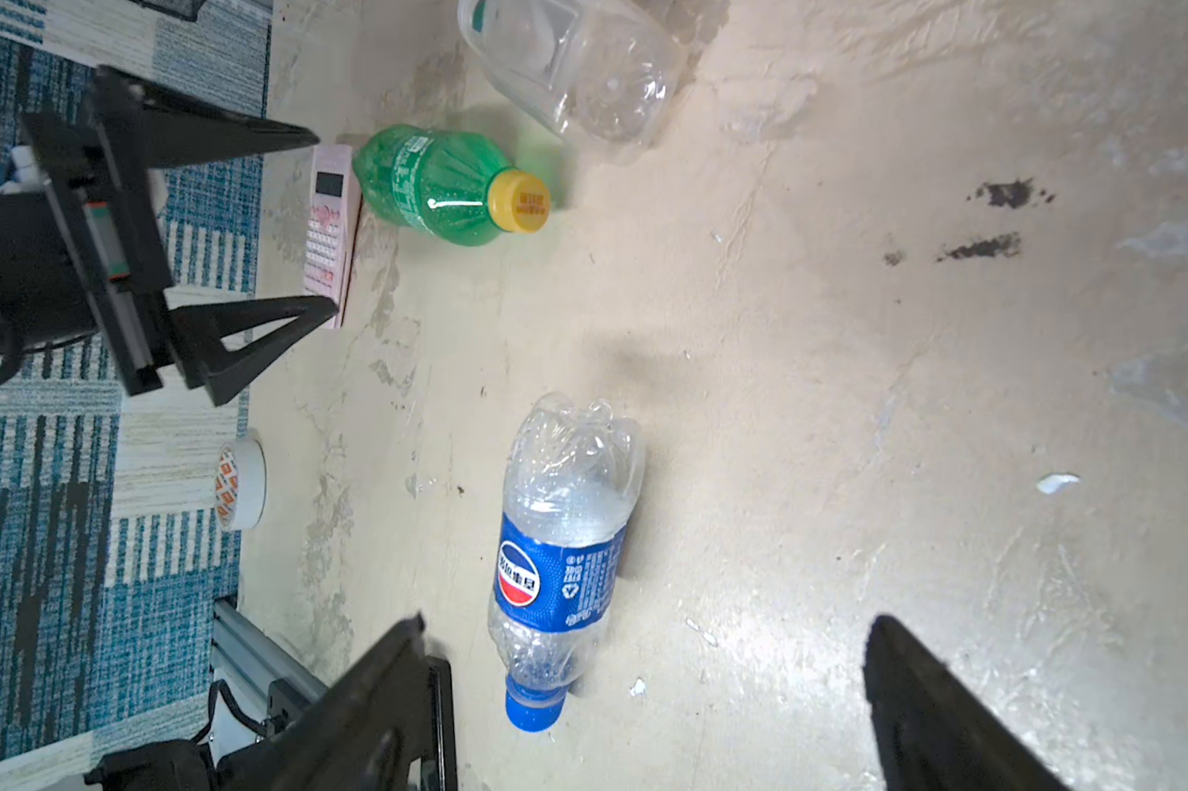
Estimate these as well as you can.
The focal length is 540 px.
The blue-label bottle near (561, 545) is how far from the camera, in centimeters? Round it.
22 centimeters
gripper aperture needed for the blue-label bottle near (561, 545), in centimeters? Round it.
5 centimeters
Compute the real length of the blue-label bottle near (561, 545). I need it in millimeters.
159 millimeters
